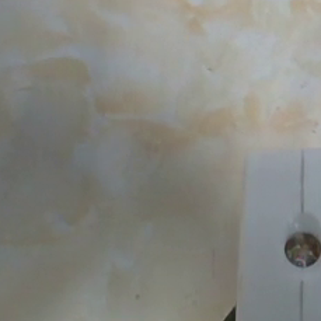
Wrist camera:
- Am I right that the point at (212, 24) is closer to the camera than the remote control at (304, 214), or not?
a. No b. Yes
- a
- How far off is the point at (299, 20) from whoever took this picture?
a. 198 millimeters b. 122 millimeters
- a
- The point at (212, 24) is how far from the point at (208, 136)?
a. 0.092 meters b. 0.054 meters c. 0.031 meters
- c
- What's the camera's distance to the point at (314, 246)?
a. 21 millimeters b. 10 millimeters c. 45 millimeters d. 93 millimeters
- d
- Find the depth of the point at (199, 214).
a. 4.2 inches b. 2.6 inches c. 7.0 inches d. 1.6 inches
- c
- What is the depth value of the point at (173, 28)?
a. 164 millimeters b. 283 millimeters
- a
